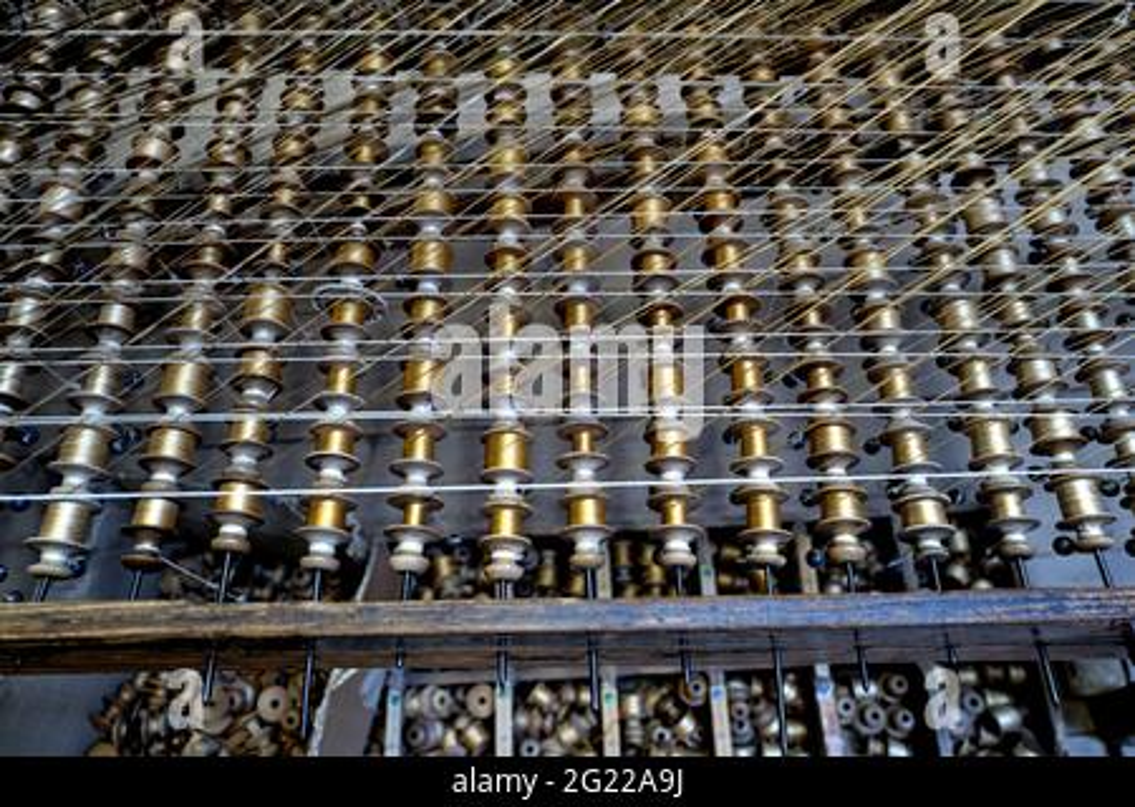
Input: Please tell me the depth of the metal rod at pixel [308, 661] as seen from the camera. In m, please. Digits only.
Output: 0.931
